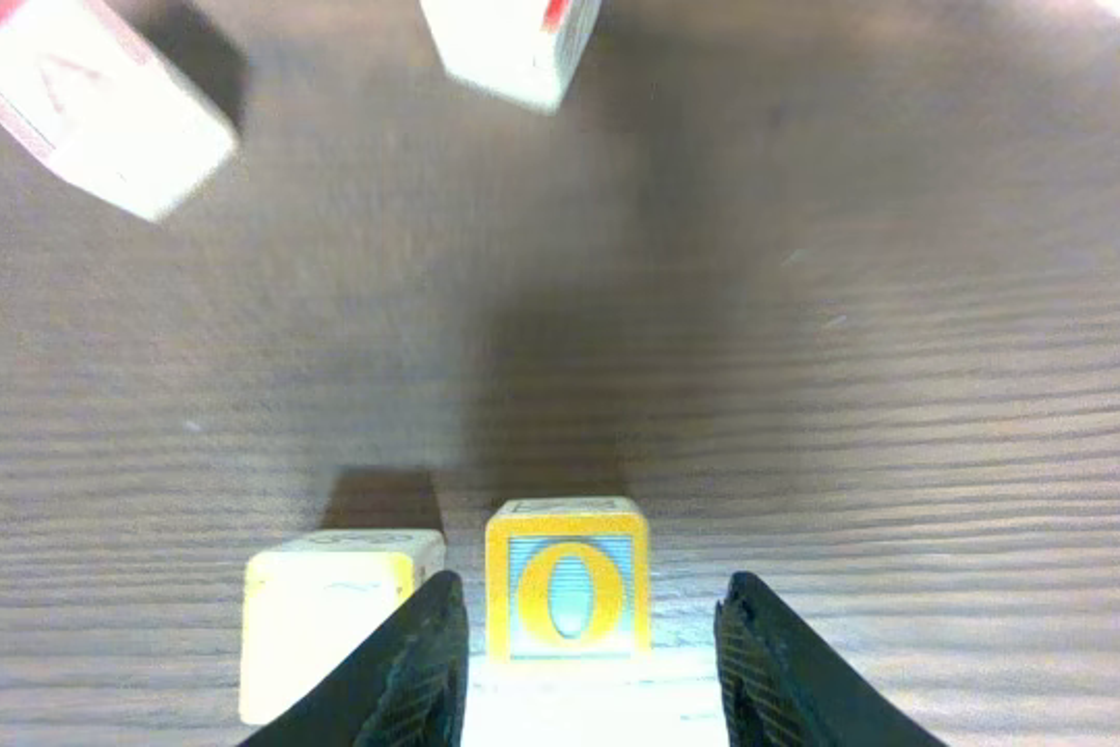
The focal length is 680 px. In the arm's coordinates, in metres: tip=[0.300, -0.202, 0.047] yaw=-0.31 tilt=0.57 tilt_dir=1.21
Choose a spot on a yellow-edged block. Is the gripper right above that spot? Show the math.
Yellow-edged block: pixel (569, 542)
Where the gripper would land: (575, 576)
Error right in the image ≈ -0.002 m
Error up in the image ≈ 0.006 m
Image right, in the arm's axes = (cos(yaw), sin(yaw)) = (cos(-0.31), sin(-0.31)) = (0.952, -0.305)
Image up, in the arm's axes = (-sin(yaw), cos(yaw)) = (0.305, 0.952)
Move = error right × image right + error up × image up = -0.002 × (0.952, -0.305) + 0.006 × (0.305, 0.952) = (0.000, 0.006) m
New position = tip + move = (0.300, -0.202) + (0.000, 0.006) = (0.300, -0.196) m
Length of the move = √(0.000² + 0.006²) = 0.006 m
Lined up (within 0.02 m)? 0.006 < 0.02, so yes
